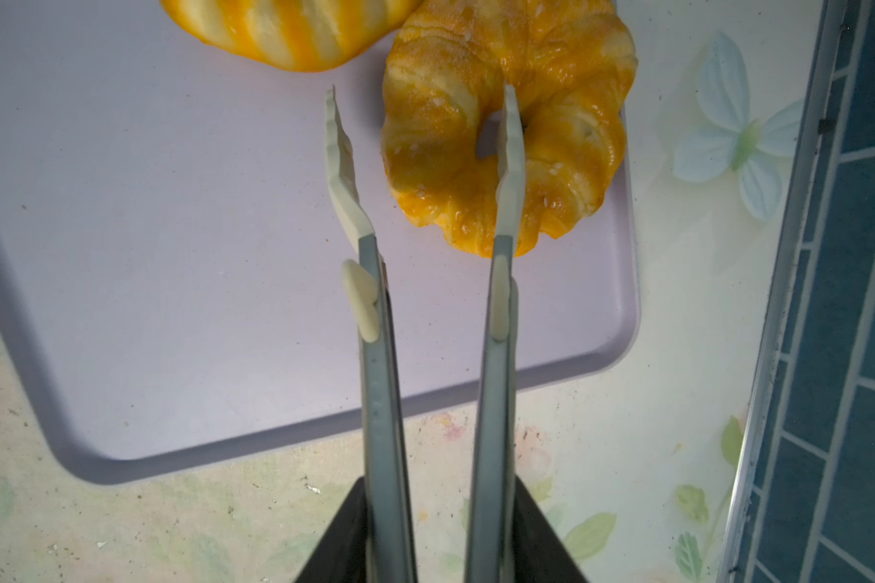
> Which side edge of the image is the flat lavender tray at column 161, row 253 not close to, left or right?
1. left 2. right
2
> As the wrist camera sees it, which direction, left or right, brings the gripper toward contact with the striped bun at column 287, row 30?
1. right 2. left
2
> Which half of the photo could you skip when looking for the part of the flat lavender tray at column 161, row 253, right or left?
1. left 2. right
2
> To set a cup down right next to the striped bun at column 287, row 30, which side of the image should it go on, right or left?
1. right 2. left
2
